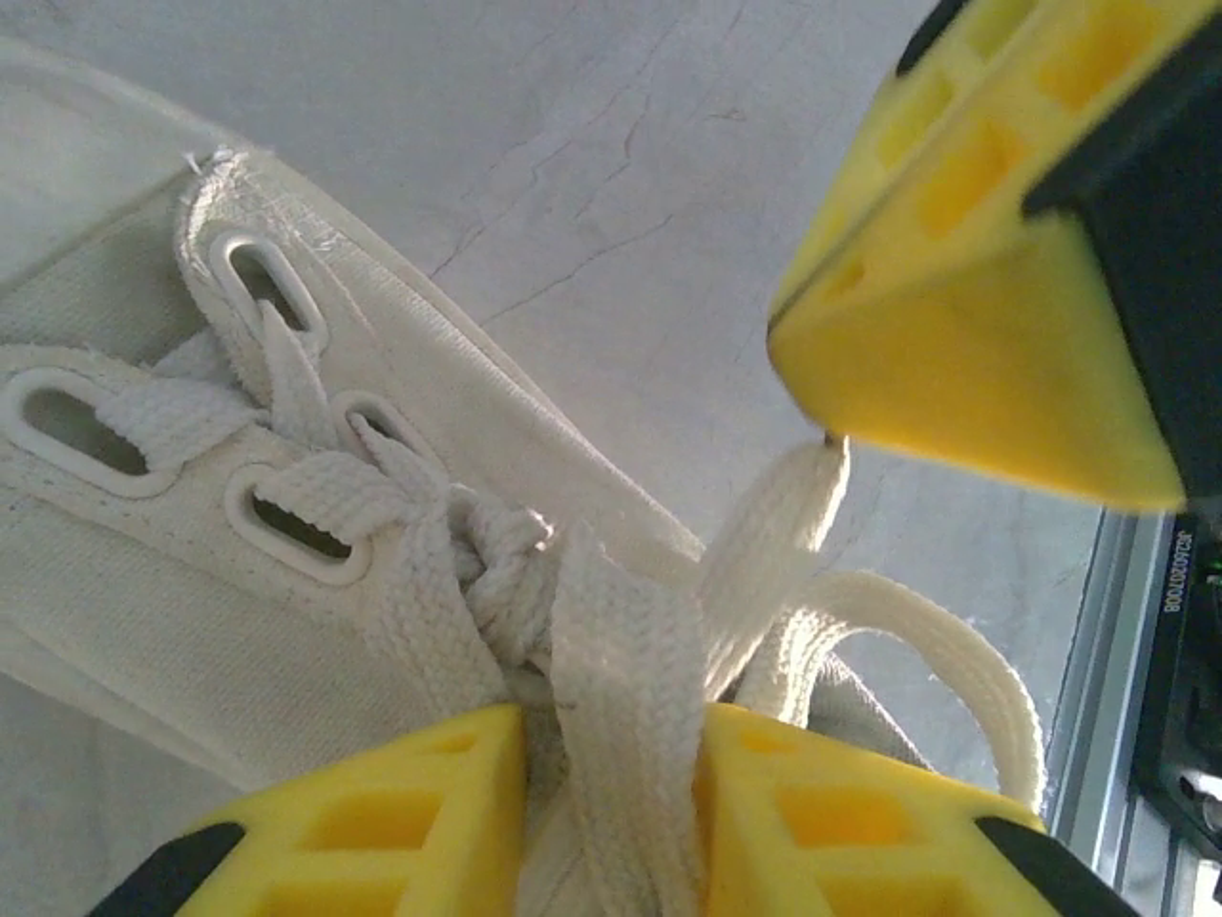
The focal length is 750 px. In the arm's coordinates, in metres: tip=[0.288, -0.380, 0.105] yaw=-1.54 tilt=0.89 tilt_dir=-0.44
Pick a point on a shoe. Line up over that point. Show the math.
Shoe: pixel (308, 530)
Spot straight below the gripper: (606, 744)
Offset right in the picture ≈ -0.034 m
Offset up in the picture ≈ 0.029 m
Picture right, in the arm's axes = (cos(yaw), sin(yaw)) = (cos(-1.54), sin(-1.54)) = (0.031, -1.000)
Picture up, in the arm's axes = (-sin(yaw), cos(yaw)) = (1.000, 0.031)
Move = offset right × picture right + offset up × picture up = -0.034 × (0.031, -1.000) + 0.029 × (1.000, 0.031) = (0.028, 0.035) m
Goal = tip + move = (0.288, -0.380) + (0.028, 0.035) = (0.316, -0.345) m
Distance to move = √(0.028² + 0.035²) = 0.045 m
Lined up before the move (within 0.02 m)? 0.045 ≥ 0.02, so no
